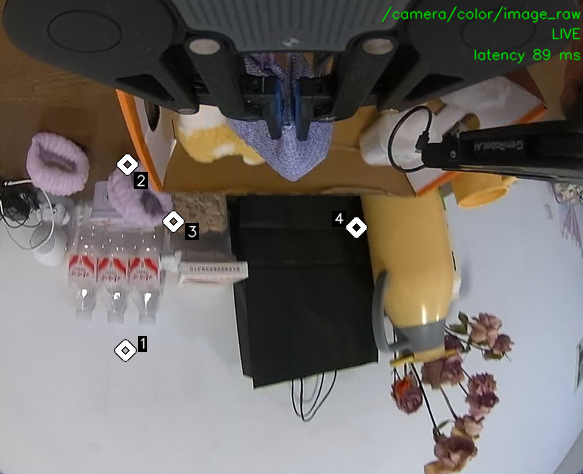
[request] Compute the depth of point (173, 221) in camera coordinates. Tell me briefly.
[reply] About 42.3 centimeters from the camera.
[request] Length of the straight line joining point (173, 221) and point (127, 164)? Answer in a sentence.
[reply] It comes to 11.8 centimeters.
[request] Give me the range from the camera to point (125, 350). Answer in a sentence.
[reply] It's roughly 46.1 centimeters from the lens.
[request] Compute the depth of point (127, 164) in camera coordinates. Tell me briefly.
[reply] About 33.4 centimeters from the camera.
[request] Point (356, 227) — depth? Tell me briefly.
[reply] Estimated at 55.5 centimeters.
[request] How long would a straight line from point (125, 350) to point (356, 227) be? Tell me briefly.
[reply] Approximately 50.1 centimeters.
